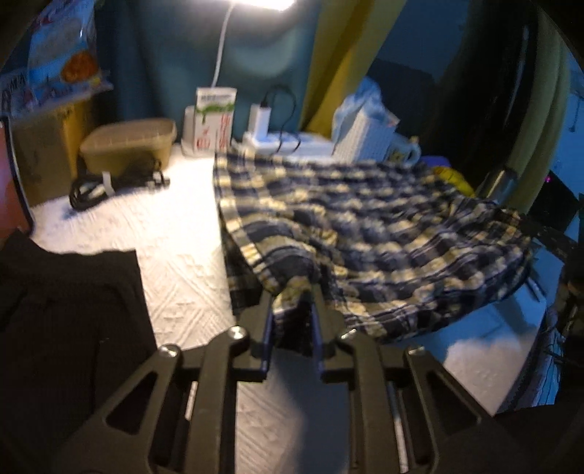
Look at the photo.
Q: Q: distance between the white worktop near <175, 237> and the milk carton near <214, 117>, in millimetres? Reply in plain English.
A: distance from the white worktop near <175, 237> to the milk carton near <214, 117> is roughly 223 mm
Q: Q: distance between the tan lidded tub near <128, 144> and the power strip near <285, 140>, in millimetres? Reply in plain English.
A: distance from the tan lidded tub near <128, 144> to the power strip near <285, 140> is roughly 295 mm
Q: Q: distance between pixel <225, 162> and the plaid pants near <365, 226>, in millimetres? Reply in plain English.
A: distance from pixel <225, 162> to the plaid pants near <365, 226> is roughly 235 mm
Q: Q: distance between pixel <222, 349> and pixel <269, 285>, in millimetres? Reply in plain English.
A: distance from pixel <222, 349> to pixel <269, 285> is roughly 72 mm
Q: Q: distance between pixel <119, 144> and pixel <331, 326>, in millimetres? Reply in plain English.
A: distance from pixel <119, 144> to pixel <331, 326> is roughly 360 mm
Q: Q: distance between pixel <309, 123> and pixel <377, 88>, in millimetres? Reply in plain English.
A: distance from pixel <309, 123> to pixel <377, 88> is roughly 199 mm
